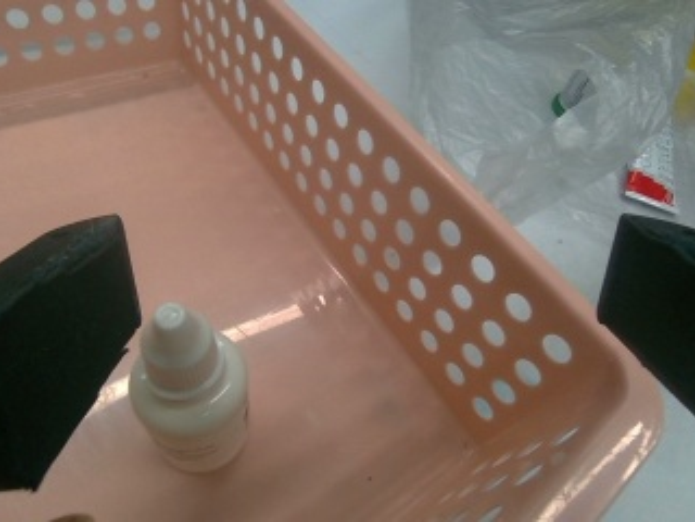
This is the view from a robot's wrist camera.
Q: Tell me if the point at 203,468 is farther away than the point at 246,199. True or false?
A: False
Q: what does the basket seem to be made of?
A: it looks like it's made of plastic.
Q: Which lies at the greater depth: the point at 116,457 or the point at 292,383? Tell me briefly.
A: Probably the point at 292,383.
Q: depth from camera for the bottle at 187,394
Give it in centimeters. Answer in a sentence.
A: It's about 11.0 centimetres away.
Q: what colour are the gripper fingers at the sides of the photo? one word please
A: black
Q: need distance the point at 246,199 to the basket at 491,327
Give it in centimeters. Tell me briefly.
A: 13.2 centimetres
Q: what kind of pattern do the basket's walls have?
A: rows of oval holes
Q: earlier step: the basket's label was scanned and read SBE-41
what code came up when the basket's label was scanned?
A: it was SBE-41
